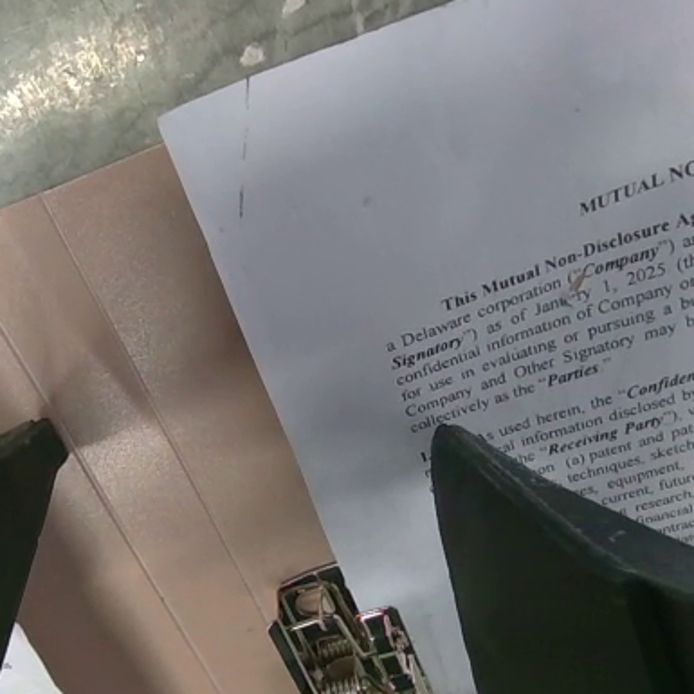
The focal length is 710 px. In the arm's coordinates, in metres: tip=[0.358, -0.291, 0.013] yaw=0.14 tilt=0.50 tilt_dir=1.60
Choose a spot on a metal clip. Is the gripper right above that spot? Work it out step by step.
Metal clip: at (350, 658)
Spot straight below the gripper: (237, 431)
Offset right in the image ≈ 0.027 m
Offset up in the image ≈ -0.063 m
Image right, in the arm's axes = (cos(yaw), sin(yaw)) = (cos(0.14), sin(0.14)) = (0.990, 0.140)
Image up, in the arm's axes = (-sin(yaw), cos(yaw)) = (-0.140, 0.990)
Move = offset right × image right + offset up × image up = 0.027 × (0.990, 0.140) + (-0.063) × (-0.140, 0.990) = (0.036, -0.059) m
Target = tip + move = (0.358, -0.291) + (0.036, -0.059) = (0.394, -0.350) m
Length of the move = √(0.036² + (-0.059)²) = 0.069 m
Lined up (within 0.02 m)? 0.069 ≥ 0.02, so no
